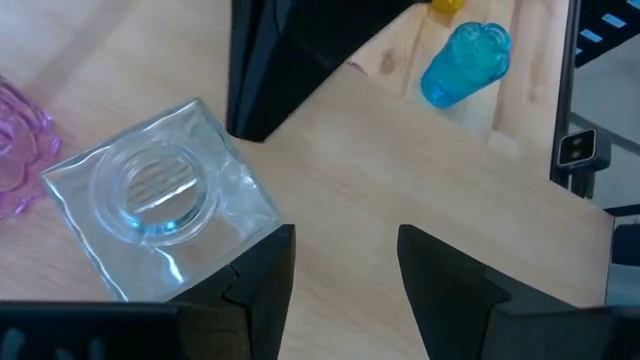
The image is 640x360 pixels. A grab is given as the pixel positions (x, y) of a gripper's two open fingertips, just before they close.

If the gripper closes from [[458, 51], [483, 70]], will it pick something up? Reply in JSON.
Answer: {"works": false, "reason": "too_narrow"}

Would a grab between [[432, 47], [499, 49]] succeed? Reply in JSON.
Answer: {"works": true}

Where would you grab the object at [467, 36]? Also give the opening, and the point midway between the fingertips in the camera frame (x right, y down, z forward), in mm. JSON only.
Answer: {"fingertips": [[442, 37], [501, 80]], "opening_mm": 80, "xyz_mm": [161, -132, 345]}

